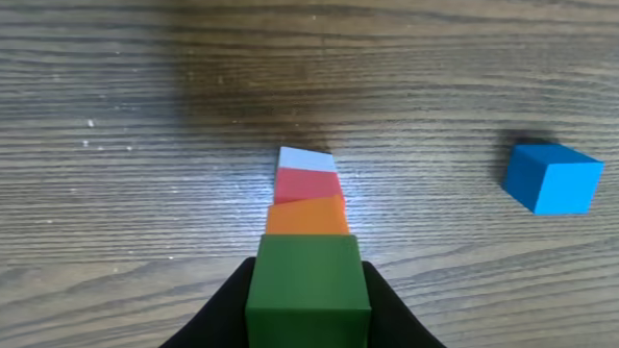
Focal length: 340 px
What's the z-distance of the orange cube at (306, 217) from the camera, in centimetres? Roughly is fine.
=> approx. 11cm
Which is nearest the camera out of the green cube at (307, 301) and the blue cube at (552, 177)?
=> the green cube
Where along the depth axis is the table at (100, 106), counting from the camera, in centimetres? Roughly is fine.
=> approx. 16cm
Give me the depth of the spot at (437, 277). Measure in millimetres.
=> approx. 204mm
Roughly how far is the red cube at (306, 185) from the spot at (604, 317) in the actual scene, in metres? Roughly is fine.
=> approx. 0.23m
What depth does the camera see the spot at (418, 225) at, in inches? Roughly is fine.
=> approx. 7in
